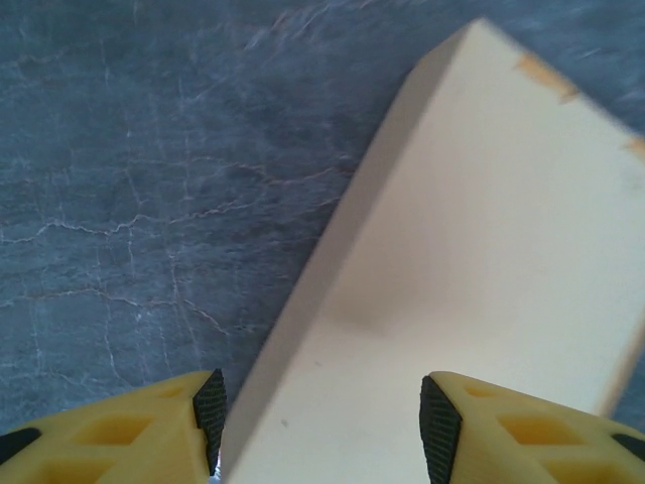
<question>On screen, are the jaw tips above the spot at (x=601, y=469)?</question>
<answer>yes</answer>
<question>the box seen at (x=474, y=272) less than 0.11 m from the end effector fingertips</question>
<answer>yes</answer>
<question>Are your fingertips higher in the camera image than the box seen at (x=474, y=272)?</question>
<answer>no</answer>
